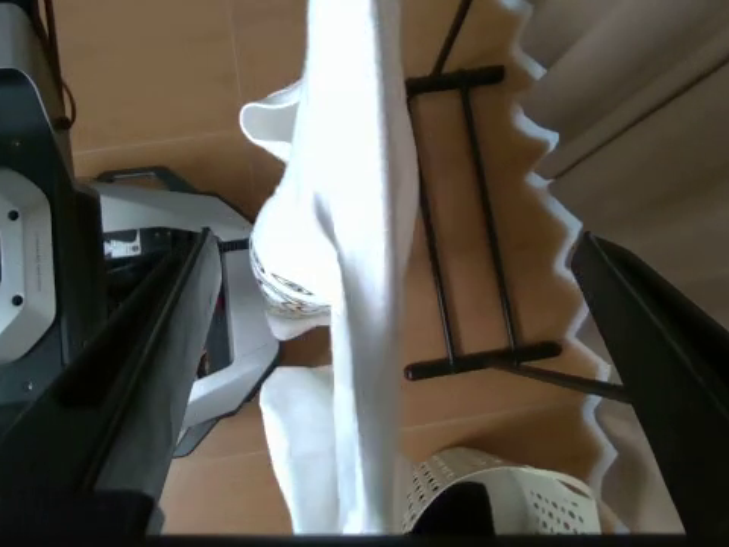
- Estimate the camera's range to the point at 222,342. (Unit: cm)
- 98.8 cm
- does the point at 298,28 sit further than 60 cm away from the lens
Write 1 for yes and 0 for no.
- 1
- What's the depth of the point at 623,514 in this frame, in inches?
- 46.9 in
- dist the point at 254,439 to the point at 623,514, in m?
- 0.933 m
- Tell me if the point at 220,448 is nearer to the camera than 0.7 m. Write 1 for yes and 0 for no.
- 0
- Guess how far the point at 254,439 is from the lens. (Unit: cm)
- 119.8 cm
